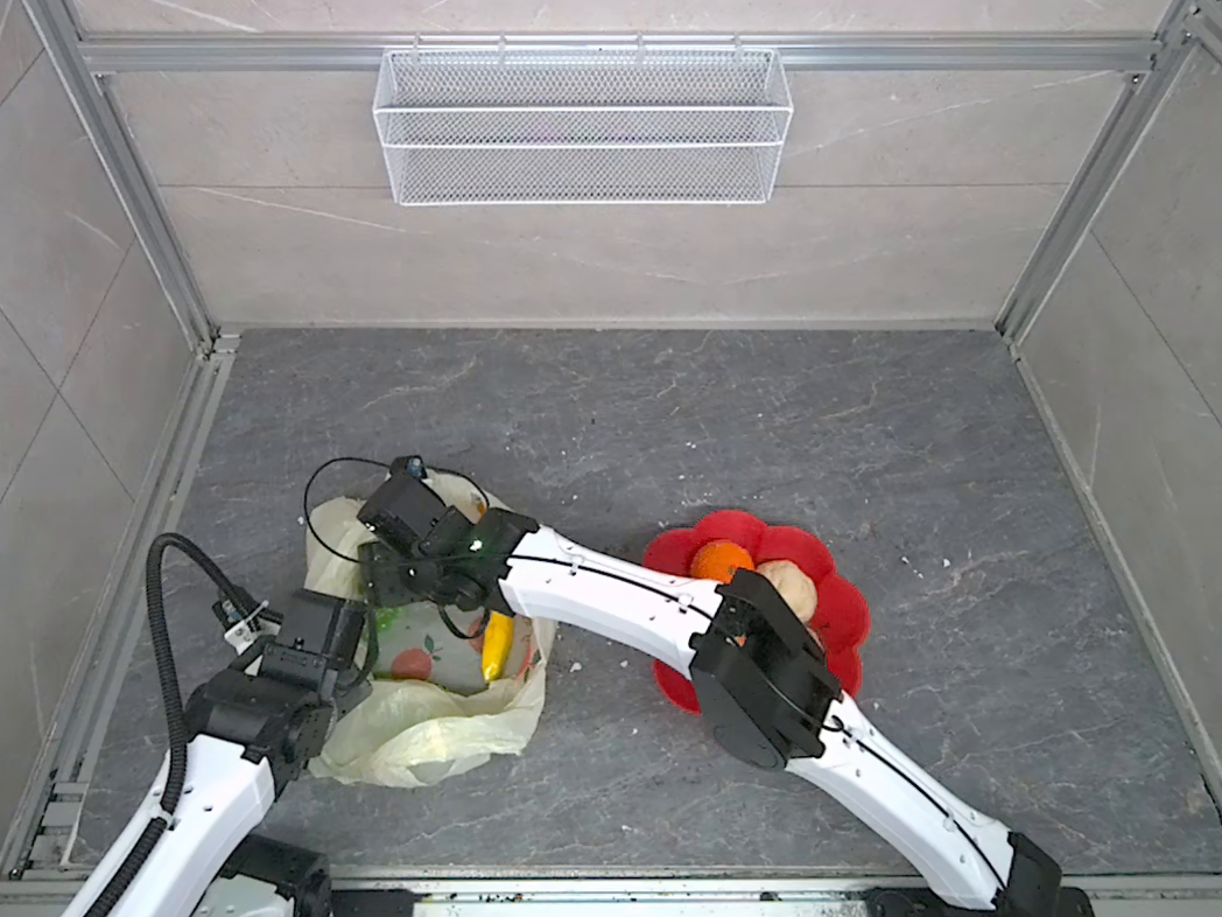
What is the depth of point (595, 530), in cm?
102.4
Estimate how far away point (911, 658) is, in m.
0.921
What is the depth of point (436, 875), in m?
0.804
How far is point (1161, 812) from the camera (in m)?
0.821
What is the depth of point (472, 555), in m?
0.708
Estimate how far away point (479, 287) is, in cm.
120.5
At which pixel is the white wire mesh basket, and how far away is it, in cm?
(448, 138), 95.2 cm
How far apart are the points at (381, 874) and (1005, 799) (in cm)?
60.7
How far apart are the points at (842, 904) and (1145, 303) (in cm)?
76.0
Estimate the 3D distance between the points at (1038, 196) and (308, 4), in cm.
92.1
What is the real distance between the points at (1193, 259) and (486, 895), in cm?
98.2
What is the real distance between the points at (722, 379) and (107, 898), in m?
0.904
